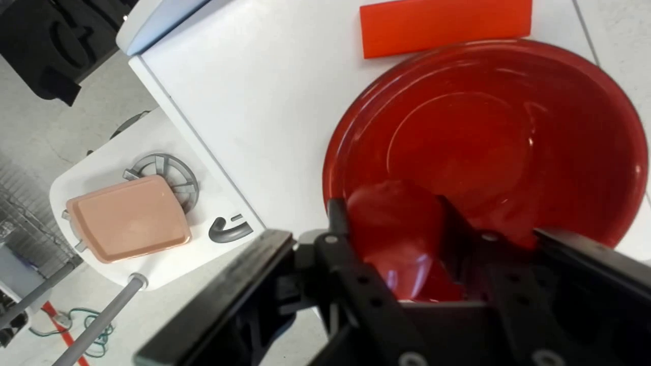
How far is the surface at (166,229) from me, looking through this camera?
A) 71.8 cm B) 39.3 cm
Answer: A)
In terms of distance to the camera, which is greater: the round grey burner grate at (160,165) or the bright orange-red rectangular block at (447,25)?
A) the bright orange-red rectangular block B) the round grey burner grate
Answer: B)
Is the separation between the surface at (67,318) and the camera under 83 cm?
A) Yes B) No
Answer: B)
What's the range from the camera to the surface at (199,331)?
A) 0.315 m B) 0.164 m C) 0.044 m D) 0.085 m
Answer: D)
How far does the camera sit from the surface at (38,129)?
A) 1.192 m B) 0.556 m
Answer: A)
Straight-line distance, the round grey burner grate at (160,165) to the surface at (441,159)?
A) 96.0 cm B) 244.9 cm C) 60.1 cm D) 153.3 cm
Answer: C)
